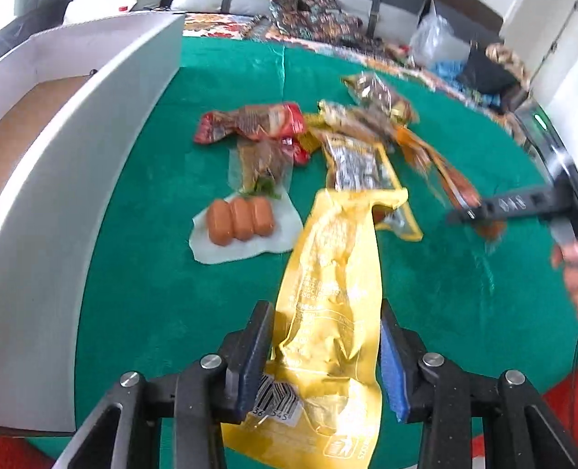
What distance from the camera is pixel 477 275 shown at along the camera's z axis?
255 millimetres

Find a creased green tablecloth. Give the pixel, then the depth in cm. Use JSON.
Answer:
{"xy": [431, 286], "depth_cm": 23.2}

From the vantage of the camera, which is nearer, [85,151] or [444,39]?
[85,151]

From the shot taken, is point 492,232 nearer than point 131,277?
No

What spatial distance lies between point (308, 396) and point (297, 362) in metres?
0.01

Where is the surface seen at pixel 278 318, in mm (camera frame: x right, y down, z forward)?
(-5, 35, 114)

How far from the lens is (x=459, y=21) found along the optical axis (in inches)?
39.51

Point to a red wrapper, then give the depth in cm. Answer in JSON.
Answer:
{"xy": [250, 122], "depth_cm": 29.1}

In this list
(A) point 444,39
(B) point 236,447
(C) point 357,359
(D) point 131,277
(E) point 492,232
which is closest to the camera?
(B) point 236,447

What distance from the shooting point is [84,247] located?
16.7cm

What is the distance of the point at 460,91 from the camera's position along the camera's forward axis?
1.04m

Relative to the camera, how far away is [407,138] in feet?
1.06

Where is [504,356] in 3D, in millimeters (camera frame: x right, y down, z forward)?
(209, 123, 199)

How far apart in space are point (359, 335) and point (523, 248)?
1.237ft

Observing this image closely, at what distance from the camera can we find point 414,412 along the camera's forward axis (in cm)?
5.8

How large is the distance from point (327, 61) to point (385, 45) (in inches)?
30.11

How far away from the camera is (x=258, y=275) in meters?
0.21

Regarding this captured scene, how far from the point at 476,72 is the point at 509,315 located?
143.4 cm

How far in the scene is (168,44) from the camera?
28.6 centimetres

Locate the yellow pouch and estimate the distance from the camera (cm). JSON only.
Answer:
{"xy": [332, 286], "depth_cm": 11.8}
